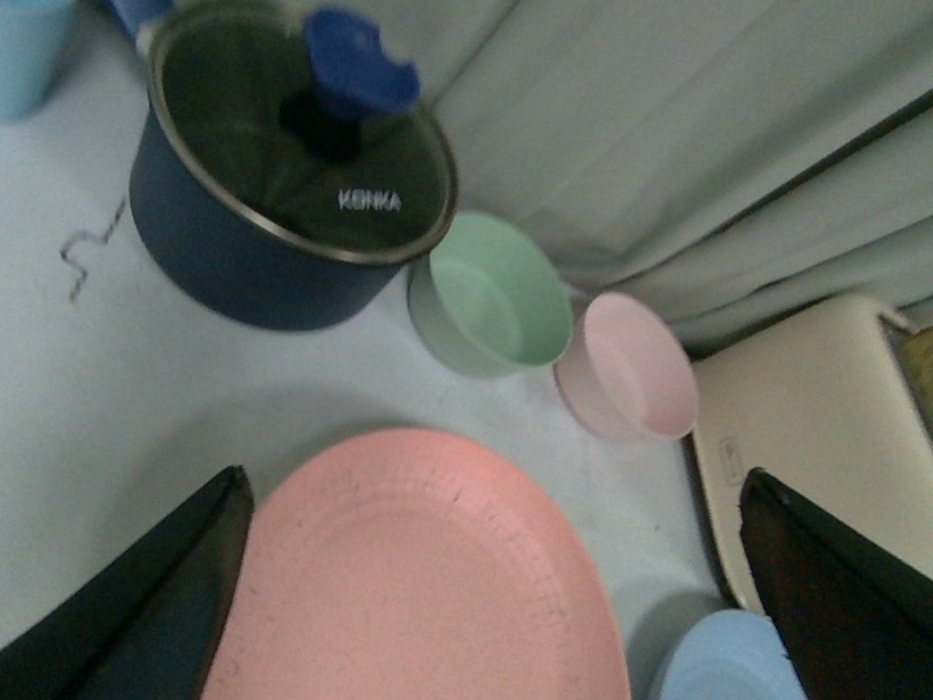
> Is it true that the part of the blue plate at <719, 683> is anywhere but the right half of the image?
No
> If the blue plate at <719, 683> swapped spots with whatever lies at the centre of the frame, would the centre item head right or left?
Right
